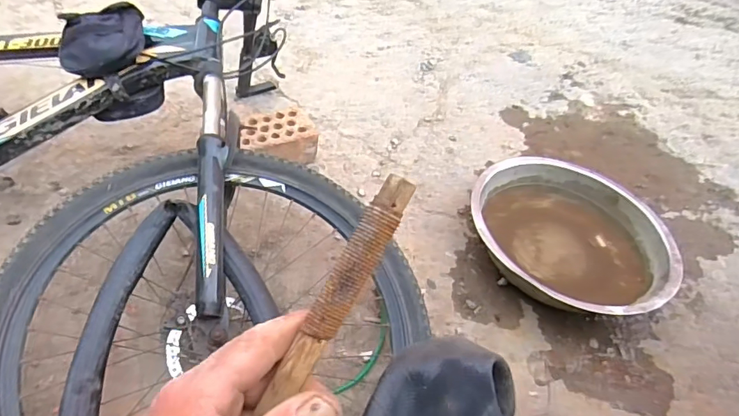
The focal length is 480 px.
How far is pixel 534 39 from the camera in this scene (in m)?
1.671

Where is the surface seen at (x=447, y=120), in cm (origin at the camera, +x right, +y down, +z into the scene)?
(20.4, -23.0, 129.6)

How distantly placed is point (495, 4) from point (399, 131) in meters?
0.895

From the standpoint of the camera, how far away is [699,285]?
1034 mm

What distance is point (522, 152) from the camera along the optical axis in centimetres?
125.1

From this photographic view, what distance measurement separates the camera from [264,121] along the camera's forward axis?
3.461ft

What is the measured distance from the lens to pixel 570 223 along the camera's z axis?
105.0cm

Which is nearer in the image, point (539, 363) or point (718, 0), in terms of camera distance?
point (539, 363)

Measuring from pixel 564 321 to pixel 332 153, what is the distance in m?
0.609

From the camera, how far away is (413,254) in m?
0.966

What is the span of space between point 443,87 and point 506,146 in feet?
0.902

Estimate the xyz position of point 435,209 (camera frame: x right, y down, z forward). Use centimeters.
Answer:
(14.5, 0.4, 108.6)

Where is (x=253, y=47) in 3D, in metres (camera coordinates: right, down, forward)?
(-0.270, -0.371, 1.108)

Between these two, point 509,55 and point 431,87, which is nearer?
point 431,87

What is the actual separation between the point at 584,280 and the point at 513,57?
0.852 meters

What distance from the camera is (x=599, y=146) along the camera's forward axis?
1.314 meters

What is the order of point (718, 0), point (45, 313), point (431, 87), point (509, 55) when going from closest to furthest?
point (45, 313)
point (431, 87)
point (509, 55)
point (718, 0)

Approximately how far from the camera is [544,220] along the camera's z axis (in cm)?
103.7

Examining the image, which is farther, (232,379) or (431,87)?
(431,87)

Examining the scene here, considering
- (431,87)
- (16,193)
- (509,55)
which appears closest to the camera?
(16,193)

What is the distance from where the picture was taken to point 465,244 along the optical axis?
3.307ft

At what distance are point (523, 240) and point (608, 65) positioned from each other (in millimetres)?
903

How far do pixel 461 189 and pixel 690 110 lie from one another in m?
0.826
